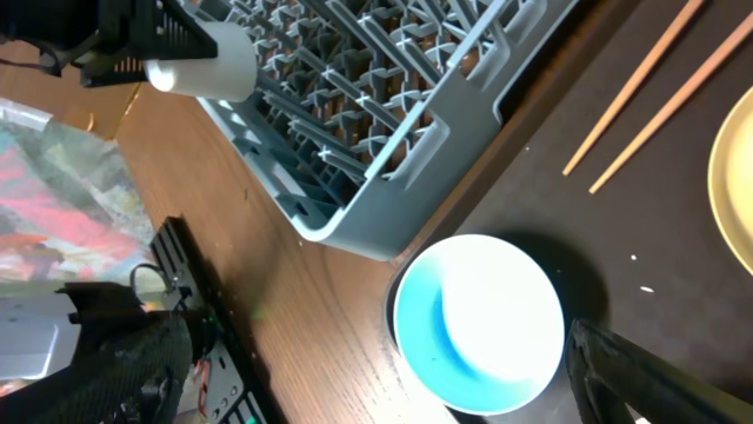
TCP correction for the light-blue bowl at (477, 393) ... 7.3 centimetres to the right; 15.8 centimetres down
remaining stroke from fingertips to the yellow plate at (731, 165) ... 15.4 centimetres
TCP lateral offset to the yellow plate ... 22.0 centimetres to the right
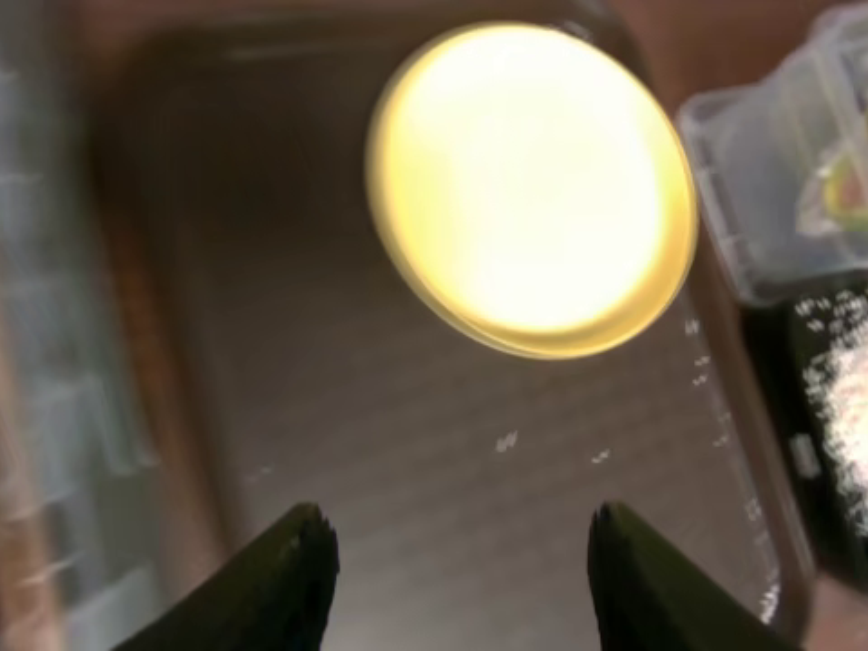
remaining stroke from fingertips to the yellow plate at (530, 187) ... 25.9 centimetres
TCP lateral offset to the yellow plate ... 4.4 centimetres to the right
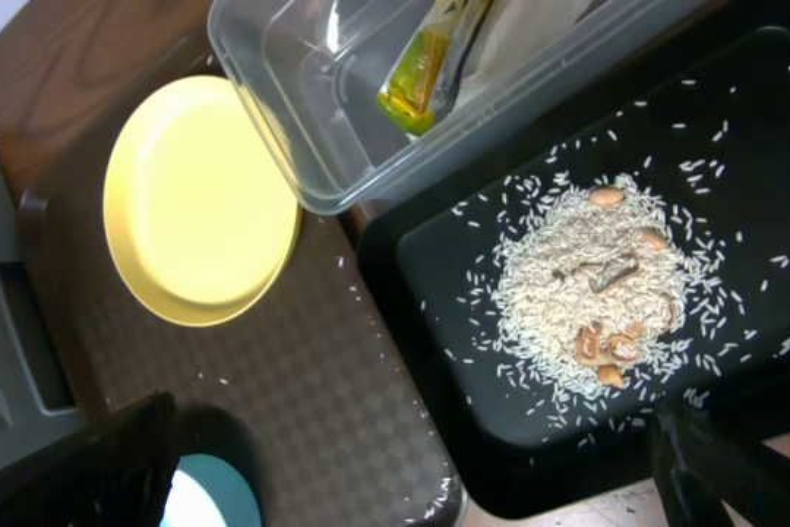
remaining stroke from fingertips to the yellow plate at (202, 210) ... 28.1 centimetres
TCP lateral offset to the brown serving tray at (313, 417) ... 6.9 centimetres to the left
